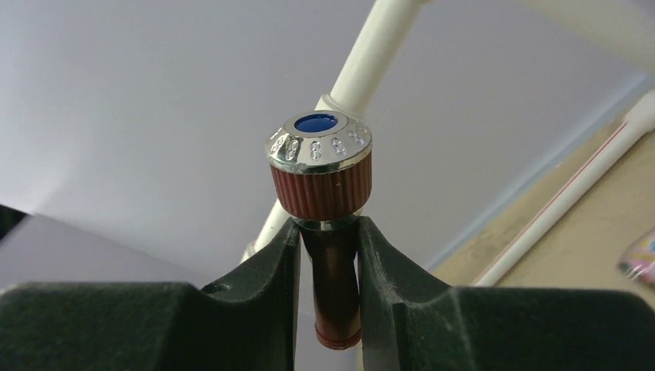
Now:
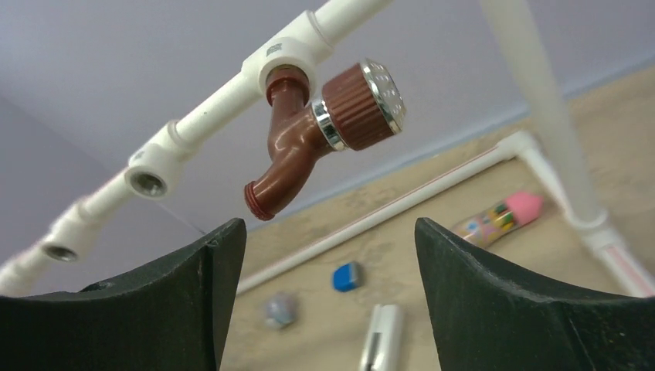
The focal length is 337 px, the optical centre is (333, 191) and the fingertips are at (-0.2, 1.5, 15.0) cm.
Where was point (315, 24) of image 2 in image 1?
[332, 103]
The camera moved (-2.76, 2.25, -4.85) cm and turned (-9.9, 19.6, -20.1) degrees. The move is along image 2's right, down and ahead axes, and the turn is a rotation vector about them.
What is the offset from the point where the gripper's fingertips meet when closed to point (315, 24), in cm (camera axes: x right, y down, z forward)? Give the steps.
Match in image 1: (332, 103)
Lens distortion: small
With the camera's turn undone = (332, 103) rotated by (9.9, -19.6, 20.1) degrees = (256, 16)
Disparity in x = 256 - 315 = -59 px
Pixels from centre = 256 - 333 = -77 px
Depth = (focal length × move right - pixels from centre × move ahead) / disparity = (337 × (-2.76) - (-77) × (-4.85)) / (-59) = (-930.12 - 373.45) / (-59) = -1303.57 / (-59) = 22.1 cm
Right of the camera = (x - centre x) × depth / focal length = (315 - 333) × 22.1 / 337 = -1.2 cm
Down from the camera = (y - centre y) × depth / focal length = (24 - 191) × 22.1 / 337 = -11.0 cm
Offset = (right, down, depth) - fingertips = (-1.2, -11.0, 22.1) - (-0.2, 1.5, 15.0) = (-1.0, -12.5, 7.1) cm
Between the fingers? no
